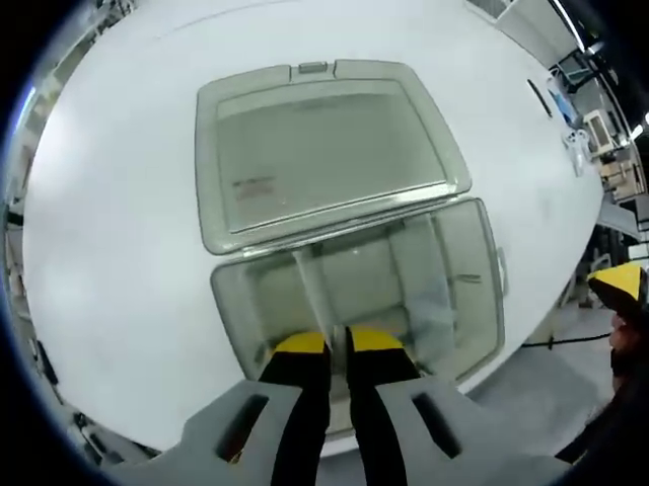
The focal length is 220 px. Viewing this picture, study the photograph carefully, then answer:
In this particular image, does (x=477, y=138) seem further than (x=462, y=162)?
Yes

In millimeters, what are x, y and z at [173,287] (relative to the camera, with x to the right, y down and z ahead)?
(-117, 37, 123)

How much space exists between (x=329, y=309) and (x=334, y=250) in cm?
4.0

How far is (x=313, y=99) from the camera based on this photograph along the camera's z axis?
0.132 metres

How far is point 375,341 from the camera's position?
87 mm

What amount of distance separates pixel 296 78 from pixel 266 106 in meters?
0.030

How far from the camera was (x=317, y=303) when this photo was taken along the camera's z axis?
0.138 metres

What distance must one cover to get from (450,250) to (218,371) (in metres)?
0.204

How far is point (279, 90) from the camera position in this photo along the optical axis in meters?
0.122

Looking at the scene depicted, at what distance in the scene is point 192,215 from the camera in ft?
0.428

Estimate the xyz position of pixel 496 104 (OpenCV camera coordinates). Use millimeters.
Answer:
(239, -193, 203)

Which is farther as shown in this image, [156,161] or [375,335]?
[156,161]

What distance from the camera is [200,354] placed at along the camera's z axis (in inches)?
4.72

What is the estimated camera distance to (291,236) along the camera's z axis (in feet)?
0.359

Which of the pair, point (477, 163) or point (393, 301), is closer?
point (393, 301)

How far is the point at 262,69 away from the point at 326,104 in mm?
54

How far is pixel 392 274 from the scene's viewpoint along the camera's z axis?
14.8cm

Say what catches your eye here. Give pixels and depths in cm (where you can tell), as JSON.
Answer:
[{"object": "divider", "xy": [312, 289], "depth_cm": 13.8}, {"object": "open box", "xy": [477, 304]}]
